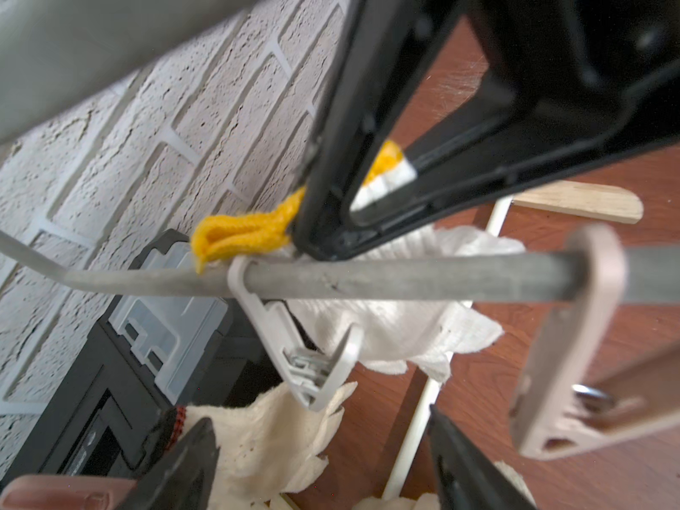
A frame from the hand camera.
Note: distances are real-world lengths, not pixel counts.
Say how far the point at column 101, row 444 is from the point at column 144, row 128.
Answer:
27.9 centimetres
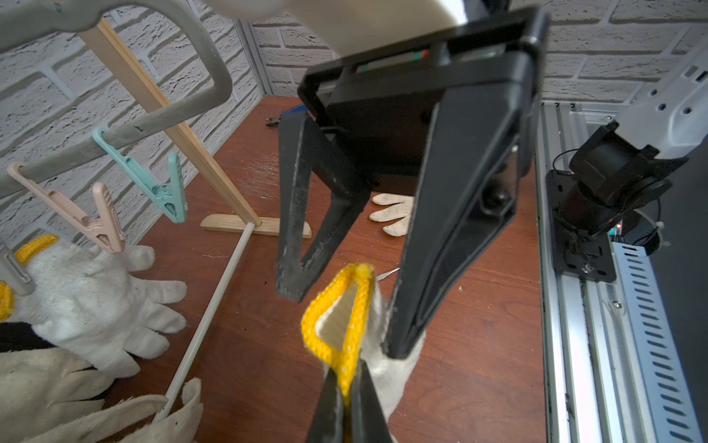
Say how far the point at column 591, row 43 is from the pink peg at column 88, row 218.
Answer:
80.8 centimetres
